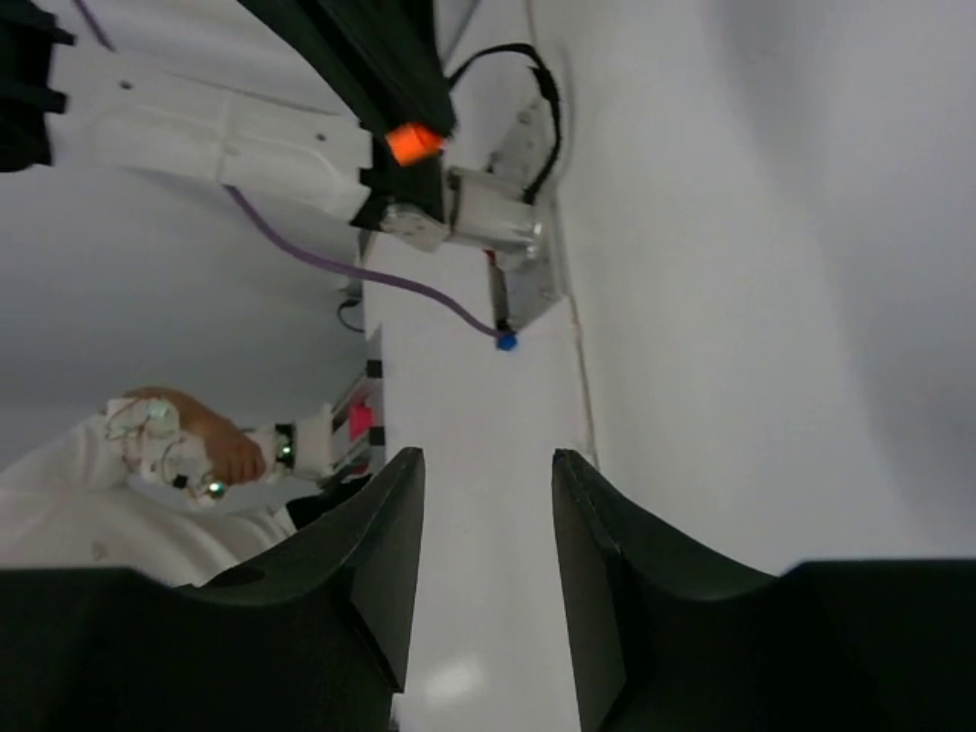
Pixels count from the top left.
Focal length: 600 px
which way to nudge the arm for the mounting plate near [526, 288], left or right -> right
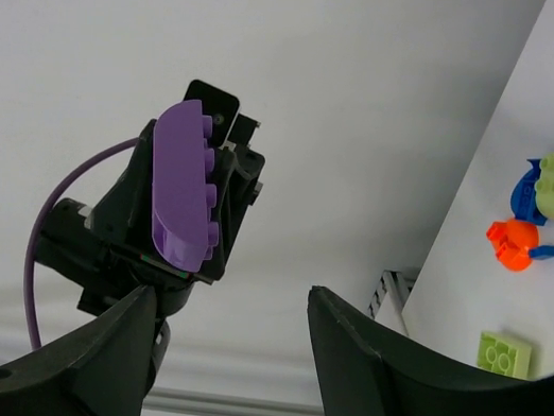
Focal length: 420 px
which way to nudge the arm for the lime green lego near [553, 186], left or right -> right
